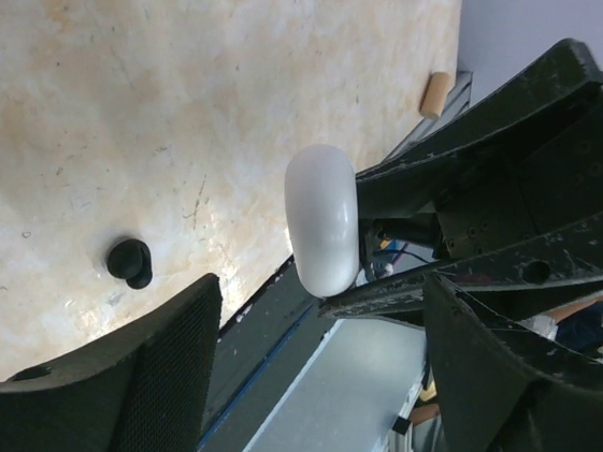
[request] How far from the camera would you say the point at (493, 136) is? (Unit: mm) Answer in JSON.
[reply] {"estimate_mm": 174}
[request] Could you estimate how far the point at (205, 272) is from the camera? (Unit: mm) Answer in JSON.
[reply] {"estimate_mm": 292}
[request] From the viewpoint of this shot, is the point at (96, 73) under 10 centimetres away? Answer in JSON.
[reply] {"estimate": false}
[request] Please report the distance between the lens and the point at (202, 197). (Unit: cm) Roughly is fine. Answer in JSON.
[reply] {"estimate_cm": 27}
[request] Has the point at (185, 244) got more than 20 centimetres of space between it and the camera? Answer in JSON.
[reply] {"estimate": true}
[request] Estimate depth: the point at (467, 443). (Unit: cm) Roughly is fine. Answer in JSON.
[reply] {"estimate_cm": 10}
